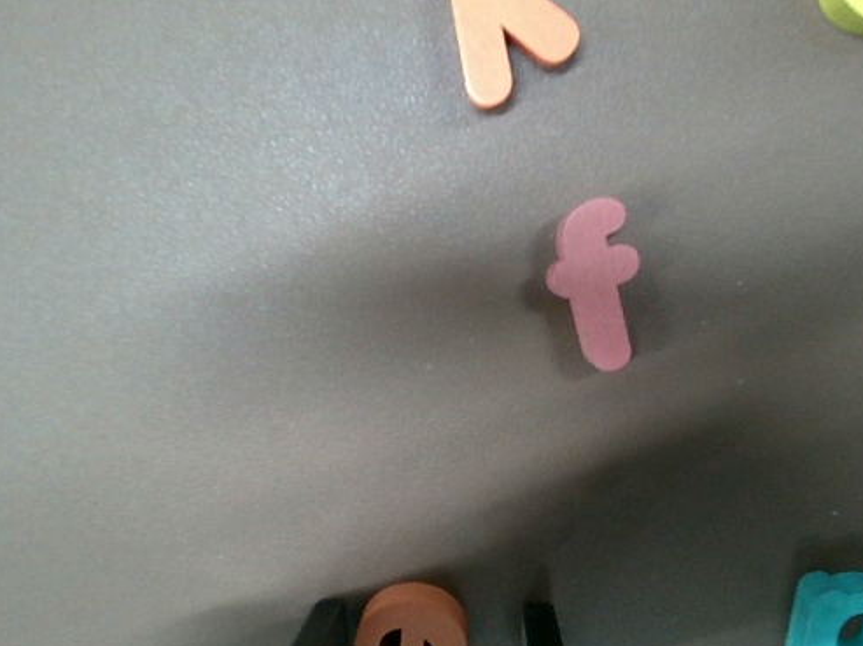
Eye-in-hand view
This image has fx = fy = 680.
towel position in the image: Towel not visible.
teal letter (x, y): (846, 634)
